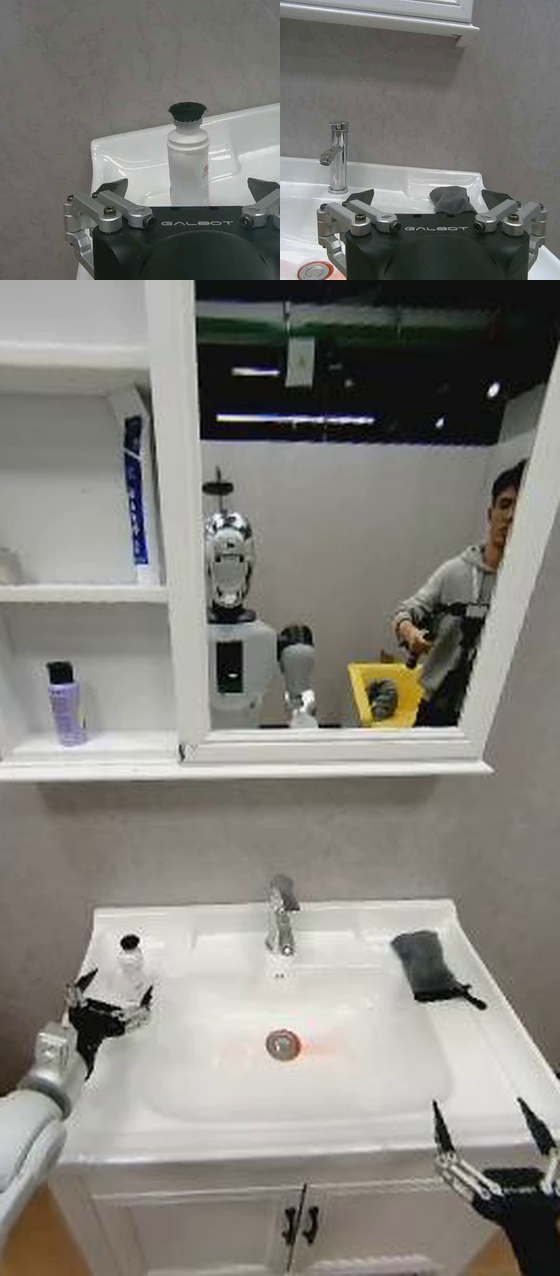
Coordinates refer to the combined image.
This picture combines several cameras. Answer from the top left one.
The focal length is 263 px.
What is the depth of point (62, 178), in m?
0.418
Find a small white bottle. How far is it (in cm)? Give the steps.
Pixel: (187, 159)
Edges: (168, 153), (208, 153)
Apparent size = 208 - 168 = 40 px
Physical size ~ 3.6 cm
Depth = focal length * physical size / apparent size = 263 * 3.6 / 40 = 23.7 cm
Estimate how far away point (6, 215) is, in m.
0.417
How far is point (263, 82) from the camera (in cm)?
44.1
